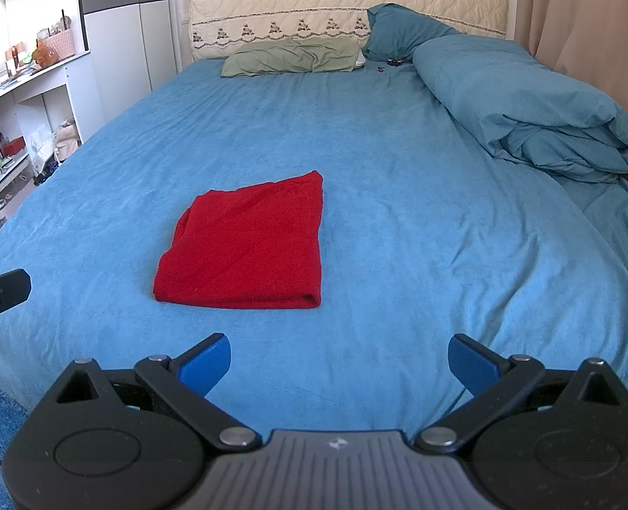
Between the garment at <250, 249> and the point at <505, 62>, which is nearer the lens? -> garment at <250, 249>
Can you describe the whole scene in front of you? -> You are looking over a bed covered with a blue sheet, with a red folded cloth lying on it and your two gripper fingers in the foreground. Pillows and a bunched-up blue duvet are towards the far end, near a cream patterned headboard. On the left there is a white desk or shelf unit with various small items on it.
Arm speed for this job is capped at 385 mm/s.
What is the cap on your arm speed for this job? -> 385 mm/s
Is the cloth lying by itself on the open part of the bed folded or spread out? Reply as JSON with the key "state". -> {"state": "folded"}
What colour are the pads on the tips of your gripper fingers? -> Blue
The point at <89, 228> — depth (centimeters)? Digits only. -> 57
